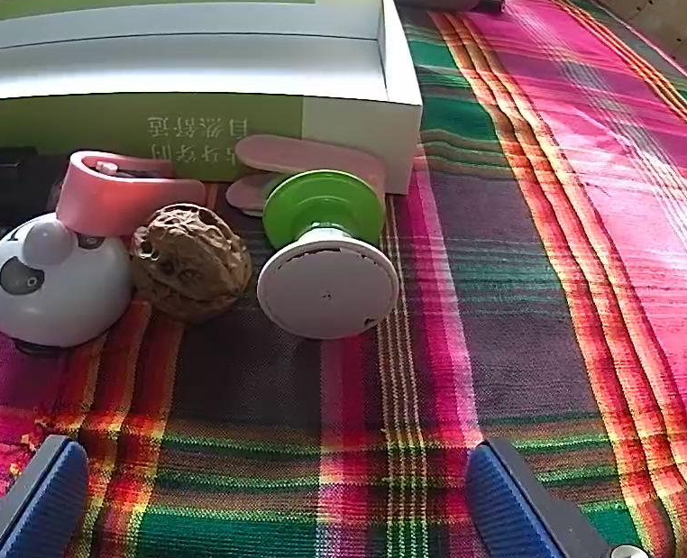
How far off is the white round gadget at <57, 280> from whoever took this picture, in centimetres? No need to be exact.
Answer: 13cm
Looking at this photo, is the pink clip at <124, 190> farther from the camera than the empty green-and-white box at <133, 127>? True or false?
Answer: false
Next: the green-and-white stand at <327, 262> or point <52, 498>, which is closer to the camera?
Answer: point <52, 498>
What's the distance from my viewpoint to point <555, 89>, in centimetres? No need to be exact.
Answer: 28cm
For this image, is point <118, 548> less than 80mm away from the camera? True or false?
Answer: false
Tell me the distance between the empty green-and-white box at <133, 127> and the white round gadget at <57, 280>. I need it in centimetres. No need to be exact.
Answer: 7cm
